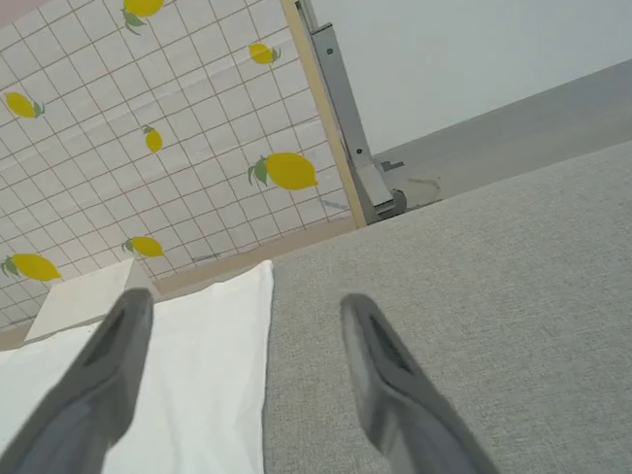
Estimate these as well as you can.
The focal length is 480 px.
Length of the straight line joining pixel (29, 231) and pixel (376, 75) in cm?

77.2 cm

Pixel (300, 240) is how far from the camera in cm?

97.5 cm

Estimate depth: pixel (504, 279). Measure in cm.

31.8 cm

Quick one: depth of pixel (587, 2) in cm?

96.2 cm

